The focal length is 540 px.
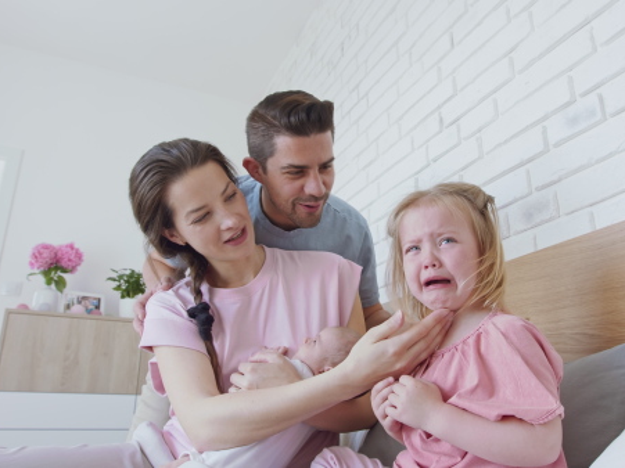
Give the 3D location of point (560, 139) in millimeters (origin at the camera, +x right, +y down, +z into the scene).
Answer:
(628, -241, 1323)

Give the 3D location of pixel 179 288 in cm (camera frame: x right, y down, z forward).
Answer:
(-32, 13, 134)

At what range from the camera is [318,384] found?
0.95 m

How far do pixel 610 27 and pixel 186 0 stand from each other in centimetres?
282

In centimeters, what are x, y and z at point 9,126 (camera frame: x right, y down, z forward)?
(-205, -73, 383)

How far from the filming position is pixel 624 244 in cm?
108

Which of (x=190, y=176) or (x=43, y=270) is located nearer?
(x=190, y=176)

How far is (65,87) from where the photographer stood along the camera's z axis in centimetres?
405

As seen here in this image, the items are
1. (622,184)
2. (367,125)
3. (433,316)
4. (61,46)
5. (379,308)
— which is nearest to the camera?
(433,316)

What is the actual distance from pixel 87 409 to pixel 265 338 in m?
2.33

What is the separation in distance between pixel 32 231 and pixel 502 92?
3.28 m

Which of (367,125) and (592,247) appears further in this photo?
(367,125)

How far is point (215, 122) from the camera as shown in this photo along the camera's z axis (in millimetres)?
4487

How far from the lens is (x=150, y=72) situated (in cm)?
424

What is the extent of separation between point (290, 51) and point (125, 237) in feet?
5.82

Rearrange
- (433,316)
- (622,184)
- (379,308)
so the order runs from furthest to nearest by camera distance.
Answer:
(379,308), (622,184), (433,316)

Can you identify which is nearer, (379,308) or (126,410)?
(379,308)

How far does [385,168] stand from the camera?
7.56ft

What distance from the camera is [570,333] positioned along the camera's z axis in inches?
47.2

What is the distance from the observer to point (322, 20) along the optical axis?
10.9ft

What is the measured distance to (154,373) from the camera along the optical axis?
1.34m

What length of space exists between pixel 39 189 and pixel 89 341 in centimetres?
120

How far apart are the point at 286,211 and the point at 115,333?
222cm
